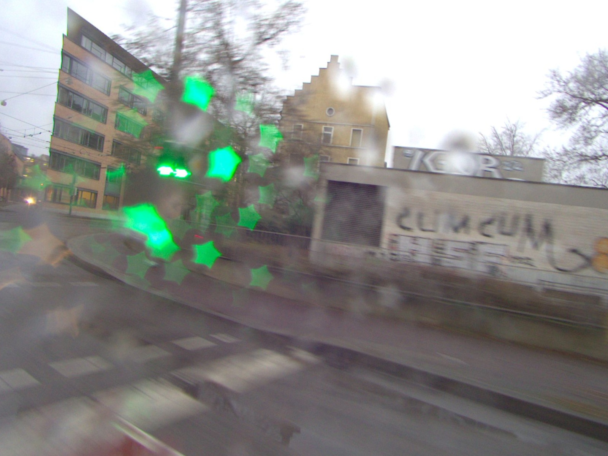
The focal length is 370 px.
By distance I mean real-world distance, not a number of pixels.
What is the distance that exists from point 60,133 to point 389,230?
41.6 metres

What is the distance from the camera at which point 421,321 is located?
720 centimetres

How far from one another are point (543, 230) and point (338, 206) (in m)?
11.0

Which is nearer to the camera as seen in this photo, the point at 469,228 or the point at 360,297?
the point at 360,297

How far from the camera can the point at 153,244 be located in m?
10.5

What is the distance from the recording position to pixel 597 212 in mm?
16364

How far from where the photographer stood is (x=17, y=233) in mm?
15563

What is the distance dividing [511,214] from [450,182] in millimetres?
3013

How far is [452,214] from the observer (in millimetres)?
17628

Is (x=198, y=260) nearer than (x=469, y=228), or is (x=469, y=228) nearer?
(x=198, y=260)

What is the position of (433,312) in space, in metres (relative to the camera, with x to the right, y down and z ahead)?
(2.50, 1.57, 7.18)

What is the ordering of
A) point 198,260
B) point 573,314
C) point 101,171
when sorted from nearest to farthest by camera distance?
point 573,314 < point 198,260 < point 101,171

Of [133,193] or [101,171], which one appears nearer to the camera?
[101,171]

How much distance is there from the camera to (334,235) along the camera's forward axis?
23.4 metres

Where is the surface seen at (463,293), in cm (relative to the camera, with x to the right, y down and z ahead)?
(311, 123, 726)

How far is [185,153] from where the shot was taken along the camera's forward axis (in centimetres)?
931

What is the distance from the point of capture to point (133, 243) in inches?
551

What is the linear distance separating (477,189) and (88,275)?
16.0 metres

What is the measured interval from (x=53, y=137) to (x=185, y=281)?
138 ft

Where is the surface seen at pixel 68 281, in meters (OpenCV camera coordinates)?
(-4.80, 1.05, 7.65)

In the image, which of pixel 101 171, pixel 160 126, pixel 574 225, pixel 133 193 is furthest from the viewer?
pixel 133 193

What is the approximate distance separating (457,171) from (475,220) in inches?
119

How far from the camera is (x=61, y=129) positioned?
1702 inches
